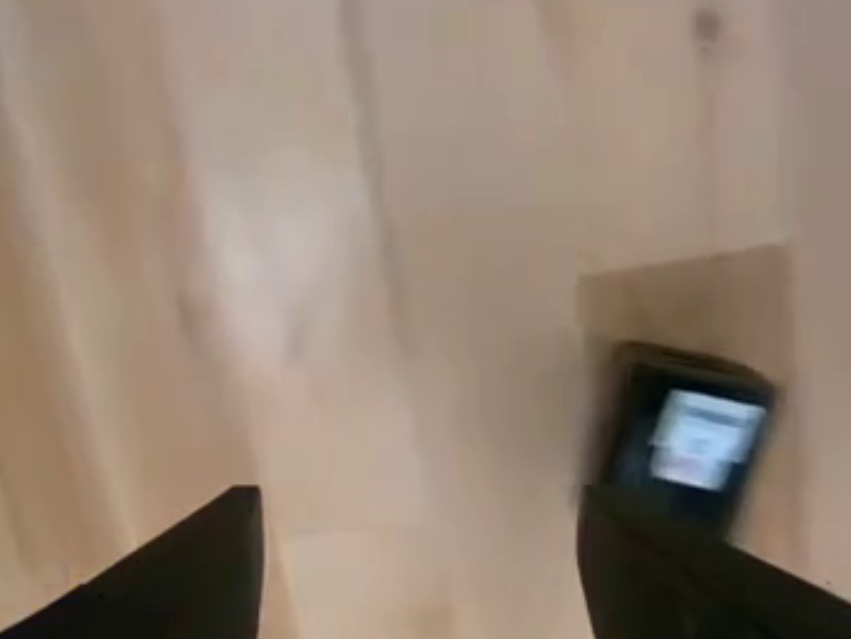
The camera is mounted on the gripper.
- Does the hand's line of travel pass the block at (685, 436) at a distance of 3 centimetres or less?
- no
